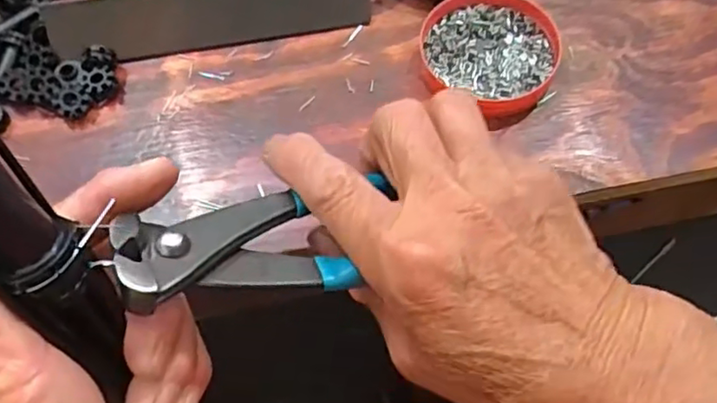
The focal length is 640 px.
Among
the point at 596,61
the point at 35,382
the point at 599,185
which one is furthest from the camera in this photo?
the point at 596,61

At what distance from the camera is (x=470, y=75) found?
1.225 ft

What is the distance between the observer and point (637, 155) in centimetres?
35.4

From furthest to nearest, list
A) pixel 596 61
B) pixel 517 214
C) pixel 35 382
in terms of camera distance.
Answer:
pixel 596 61 > pixel 517 214 > pixel 35 382

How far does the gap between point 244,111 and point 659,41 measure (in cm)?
25.6

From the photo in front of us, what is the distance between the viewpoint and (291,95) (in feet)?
1.25

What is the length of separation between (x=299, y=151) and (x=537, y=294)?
9.3 cm

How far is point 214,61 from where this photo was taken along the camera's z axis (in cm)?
39.2

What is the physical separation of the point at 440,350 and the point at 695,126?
0.820 feet

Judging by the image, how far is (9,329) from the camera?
176mm

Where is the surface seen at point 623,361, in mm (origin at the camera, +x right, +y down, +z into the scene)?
(81, 49, 192)

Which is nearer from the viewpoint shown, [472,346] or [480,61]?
[472,346]

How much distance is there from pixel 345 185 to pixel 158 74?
0.23 meters

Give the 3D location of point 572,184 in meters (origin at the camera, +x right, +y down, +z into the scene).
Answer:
(0.117, -0.010, 0.346)

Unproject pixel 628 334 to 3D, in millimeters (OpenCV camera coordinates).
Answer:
(84, 41, 196)

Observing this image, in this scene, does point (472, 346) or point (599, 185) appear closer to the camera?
point (472, 346)

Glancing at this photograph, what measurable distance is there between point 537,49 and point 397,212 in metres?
0.22

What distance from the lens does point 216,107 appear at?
0.38m

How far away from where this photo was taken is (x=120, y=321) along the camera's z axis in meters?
0.20

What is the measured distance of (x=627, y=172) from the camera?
0.35 m

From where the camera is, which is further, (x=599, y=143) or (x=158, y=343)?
(x=599, y=143)

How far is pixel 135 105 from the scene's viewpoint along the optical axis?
15.02 inches

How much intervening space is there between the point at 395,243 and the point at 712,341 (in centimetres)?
10.7
